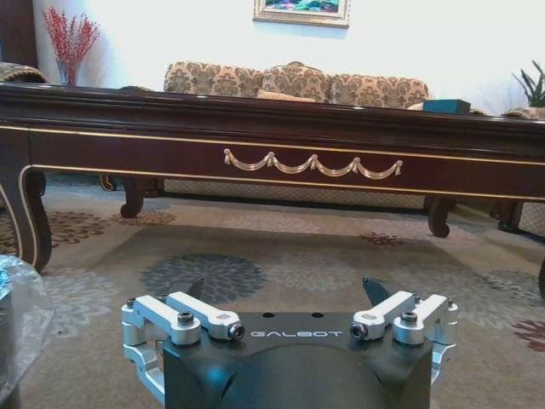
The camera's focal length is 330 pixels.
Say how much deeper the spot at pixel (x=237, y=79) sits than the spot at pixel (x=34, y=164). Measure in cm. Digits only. 172.2
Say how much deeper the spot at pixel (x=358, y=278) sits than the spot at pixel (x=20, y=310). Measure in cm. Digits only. 70.2
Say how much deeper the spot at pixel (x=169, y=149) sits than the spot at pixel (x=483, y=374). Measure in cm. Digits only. 19.8
